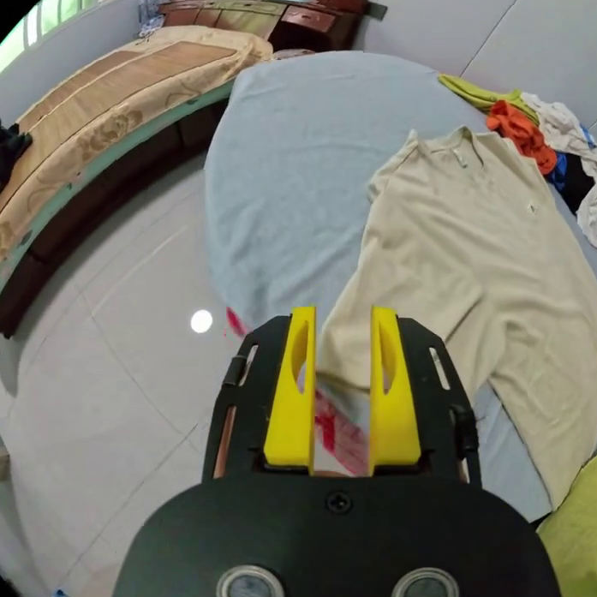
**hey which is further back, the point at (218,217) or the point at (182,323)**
The point at (182,323)

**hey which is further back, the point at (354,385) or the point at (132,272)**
The point at (132,272)

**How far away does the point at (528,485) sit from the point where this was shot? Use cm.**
About 18.9 cm

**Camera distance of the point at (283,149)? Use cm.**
About 32.5 cm

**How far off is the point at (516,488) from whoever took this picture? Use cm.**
About 18.9 cm

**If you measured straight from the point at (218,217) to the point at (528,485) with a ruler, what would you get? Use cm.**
About 60.5 cm

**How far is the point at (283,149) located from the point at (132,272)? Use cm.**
About 121.5 cm

